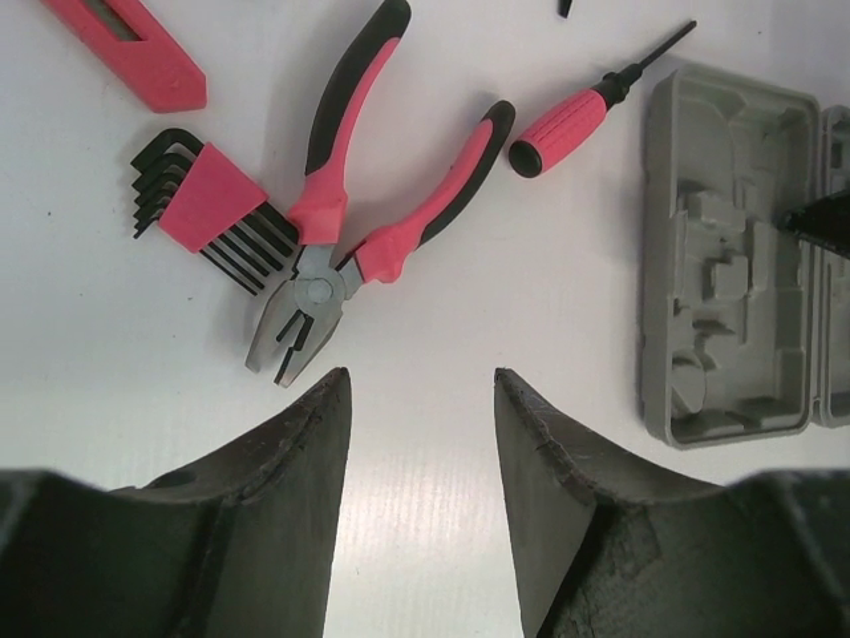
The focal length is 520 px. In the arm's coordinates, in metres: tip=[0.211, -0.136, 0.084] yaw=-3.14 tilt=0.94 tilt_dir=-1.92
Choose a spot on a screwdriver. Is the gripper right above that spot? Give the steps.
Screwdriver: pixel (571, 122)
Going straight down, the gripper lands at: (347, 362)
Offset right in the image ≈ 0.101 m
Offset up in the image ≈ 0.109 m
Image right, in the arm's axes = (cos(yaw), sin(yaw)) = (cos(-3.14), sin(-3.14)) = (-1.000, -0.002)
Image up, in the arm's axes = (-sin(yaw), cos(yaw)) = (0.002, -1.000)
Move = offset right × image right + offset up × image up = 0.101 × (-1.000, -0.002) + 0.109 × (0.002, -1.000) = (-0.101, -0.109) m
Target = tip + move = (0.211, -0.136) + (-0.101, -0.109) = (0.110, -0.245) m
Distance to move = √((-0.101)² + (-0.109)²) = 0.149 m
Lined up (within 0.02 m)? 0.149 ≥ 0.02, so no
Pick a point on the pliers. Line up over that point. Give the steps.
Pliers: pixel (302, 313)
Going straight down, the gripper lands at: (347, 362)
Offset right in the image ≈ -0.022 m
Offset up in the image ≈ 0.021 m
Image right, in the arm's axes = (cos(yaw), sin(yaw)) = (cos(-3.14), sin(-3.14)) = (-1.000, -0.002)
Image up, in the arm's axes = (-sin(yaw), cos(yaw)) = (0.002, -1.000)
Move = offset right × image right + offset up × image up = -0.022 × (-1.000, -0.002) + 0.021 × (0.002, -1.000) = (0.022, -0.021) m
Target = tip + move = (0.211, -0.136) + (0.022, -0.021) = (0.233, -0.157) m
Distance to move = √(0.022² + (-0.021)²) = 0.030 m
Lined up before the move (within 0.02 m)? 0.030 ≥ 0.02, so no
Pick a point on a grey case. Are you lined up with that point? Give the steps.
Grey case: pixel (745, 355)
Going straight down, the gripper lands at: (347, 362)
Offset right in the image ≈ 0.233 m
Offset up in the image ≈ -0.005 m
Image right, in the arm's axes = (cos(yaw), sin(yaw)) = (cos(-3.14), sin(-3.14)) = (-1.000, -0.002)
Image up, in the arm's axes = (-sin(yaw), cos(yaw)) = (0.002, -1.000)
Move = offset right × image right + offset up × image up = 0.233 × (-1.000, -0.002) + (-0.005) × (0.002, -1.000) = (-0.233, 0.005) m
Target = tip + move = (0.211, -0.136) + (-0.233, 0.005) = (-0.022, -0.131) m
Distance to move = √((-0.233)² + 0.005²) = 0.233 m
Lined up (within 0.02 m)? 0.233 ≥ 0.02, so no
